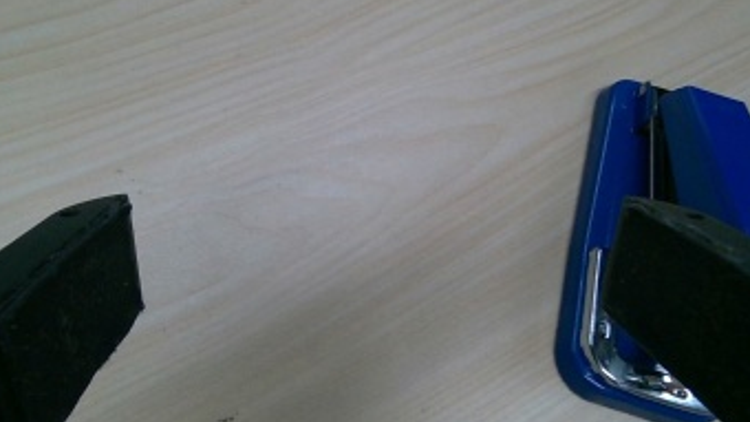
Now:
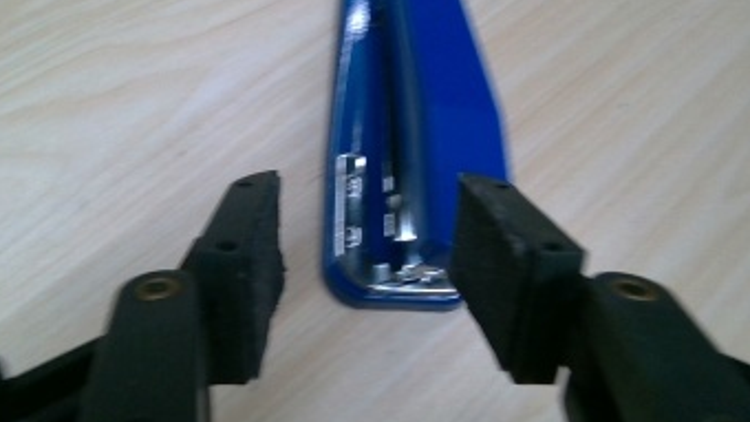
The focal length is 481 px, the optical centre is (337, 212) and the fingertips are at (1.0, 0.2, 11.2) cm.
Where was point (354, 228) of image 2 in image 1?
[605, 322]
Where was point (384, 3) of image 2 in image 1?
[656, 113]
